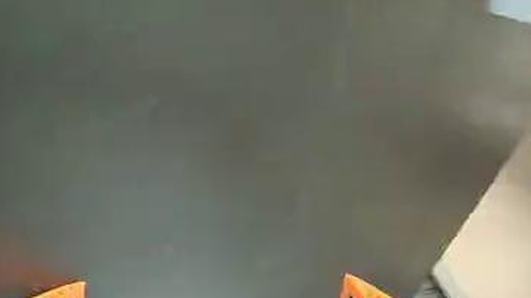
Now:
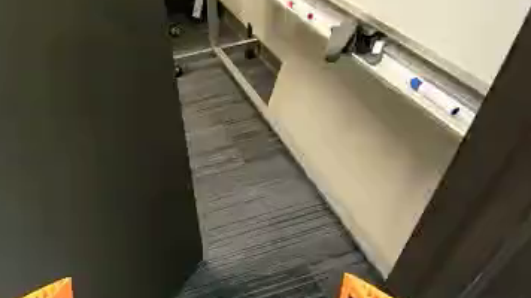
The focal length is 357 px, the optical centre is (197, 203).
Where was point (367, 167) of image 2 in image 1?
[490, 235]
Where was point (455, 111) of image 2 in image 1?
out of view
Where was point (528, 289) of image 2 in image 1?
out of view
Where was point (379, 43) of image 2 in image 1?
out of view
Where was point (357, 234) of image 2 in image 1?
out of view
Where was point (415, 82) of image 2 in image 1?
out of view
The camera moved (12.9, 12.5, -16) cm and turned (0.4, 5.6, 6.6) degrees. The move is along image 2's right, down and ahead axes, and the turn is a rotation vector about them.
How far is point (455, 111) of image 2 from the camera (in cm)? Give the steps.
Match in image 1: out of view, so can't triangulate
Depth by eye ≈ 62.9 cm
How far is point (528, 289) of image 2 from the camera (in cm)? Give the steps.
Match in image 1: out of view, so can't triangulate
Depth by eye ≈ 28.9 cm
